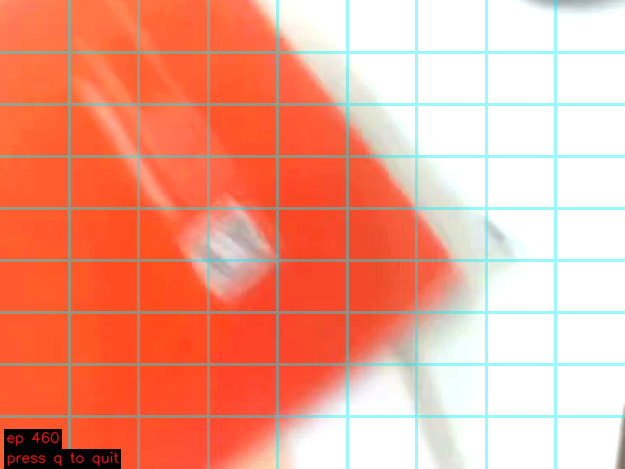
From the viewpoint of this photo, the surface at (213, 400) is 12.8 inches away.
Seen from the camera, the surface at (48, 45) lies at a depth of 16.5 inches.
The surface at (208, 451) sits 12.5 inches from the camera.
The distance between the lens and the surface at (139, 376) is 13.4 inches.
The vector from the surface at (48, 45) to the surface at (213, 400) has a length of 7.1 inches.
